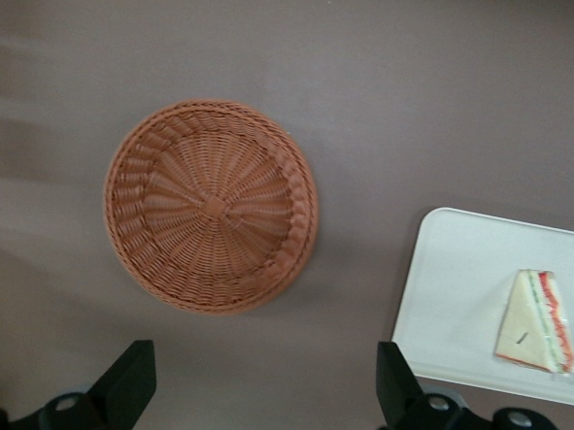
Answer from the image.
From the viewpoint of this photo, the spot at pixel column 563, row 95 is 51 centimeters away.
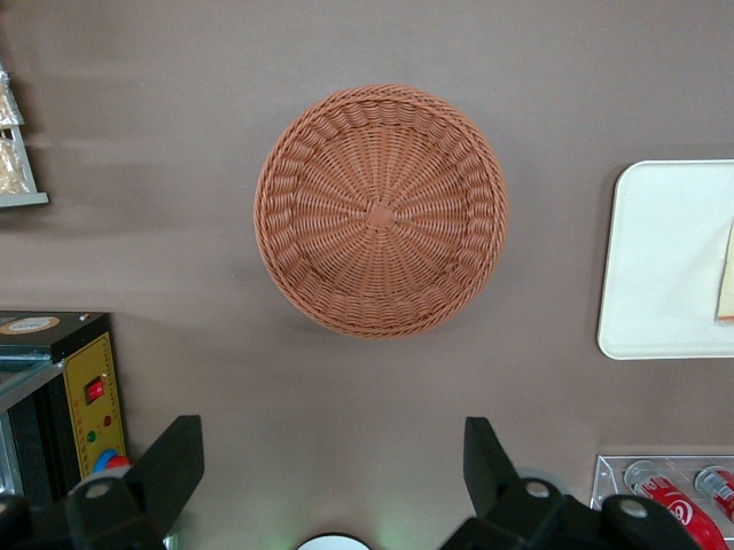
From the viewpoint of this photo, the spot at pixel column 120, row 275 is 59 centimeters away.
